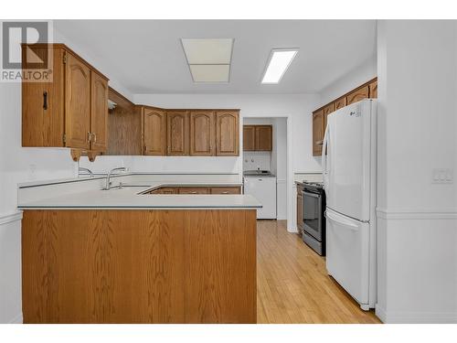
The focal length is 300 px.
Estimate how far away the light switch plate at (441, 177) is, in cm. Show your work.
Endpoints: (432, 176), (453, 176)
True size ≈ 16.4 cm
Size in pixels = 453 − 432 = 21 px
Distance from the camera = focal length × true size / size in pixels = 300 × 16.4 / 21 = 234.3 cm
